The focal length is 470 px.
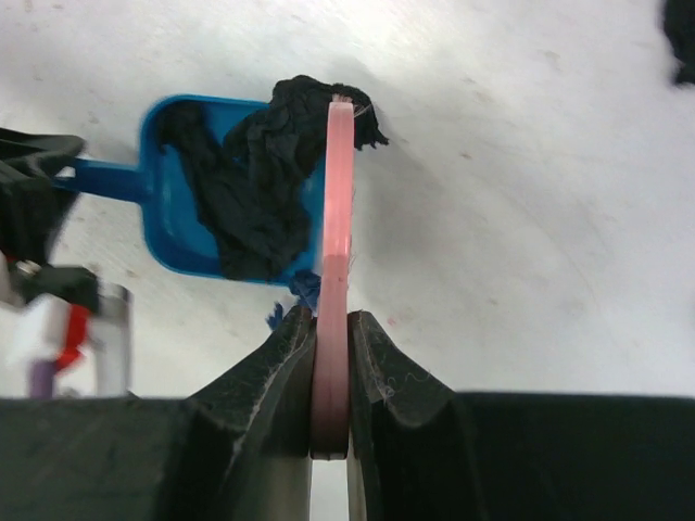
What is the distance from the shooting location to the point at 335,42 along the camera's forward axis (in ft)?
0.947

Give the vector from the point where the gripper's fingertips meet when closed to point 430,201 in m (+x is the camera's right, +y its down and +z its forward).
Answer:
(0.061, -0.058, 0.168)

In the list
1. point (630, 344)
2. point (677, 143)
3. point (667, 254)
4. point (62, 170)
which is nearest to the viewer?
point (62, 170)

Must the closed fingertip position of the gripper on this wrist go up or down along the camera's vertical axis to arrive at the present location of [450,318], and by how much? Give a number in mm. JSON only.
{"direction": "down", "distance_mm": 25}

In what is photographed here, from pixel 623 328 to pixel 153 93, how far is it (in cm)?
36.3

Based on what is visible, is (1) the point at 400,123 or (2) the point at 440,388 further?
(1) the point at 400,123

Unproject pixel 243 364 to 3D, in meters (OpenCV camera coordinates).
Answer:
(-0.021, 0.021, 0.094)

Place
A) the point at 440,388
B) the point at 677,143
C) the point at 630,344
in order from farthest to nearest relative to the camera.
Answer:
the point at 630,344, the point at 677,143, the point at 440,388

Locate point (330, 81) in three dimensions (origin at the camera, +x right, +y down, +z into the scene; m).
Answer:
(-0.011, -0.113, 0.297)

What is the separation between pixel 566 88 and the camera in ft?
0.925

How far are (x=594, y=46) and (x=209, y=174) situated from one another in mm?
246

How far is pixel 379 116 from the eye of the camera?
0.989ft

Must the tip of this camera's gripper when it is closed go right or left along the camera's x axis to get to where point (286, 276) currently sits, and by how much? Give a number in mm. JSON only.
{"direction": "left", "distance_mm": 37}

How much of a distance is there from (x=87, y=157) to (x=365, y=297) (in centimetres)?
22.6

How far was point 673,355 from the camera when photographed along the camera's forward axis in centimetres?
33.6

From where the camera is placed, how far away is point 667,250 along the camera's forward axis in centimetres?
31.0

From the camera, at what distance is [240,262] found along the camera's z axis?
0.323m

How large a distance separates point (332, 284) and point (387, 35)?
21.4 cm

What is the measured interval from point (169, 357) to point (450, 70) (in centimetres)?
30.8

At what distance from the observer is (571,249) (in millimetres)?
317

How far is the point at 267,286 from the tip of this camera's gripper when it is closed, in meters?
0.213

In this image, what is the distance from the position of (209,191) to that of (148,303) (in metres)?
0.124

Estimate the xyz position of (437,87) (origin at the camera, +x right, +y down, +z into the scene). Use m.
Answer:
(0.055, -0.107, 0.291)

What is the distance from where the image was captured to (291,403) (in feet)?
0.253

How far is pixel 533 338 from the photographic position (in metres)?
0.345

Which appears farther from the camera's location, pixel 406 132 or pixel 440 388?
pixel 406 132

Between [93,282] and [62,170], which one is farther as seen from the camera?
[62,170]
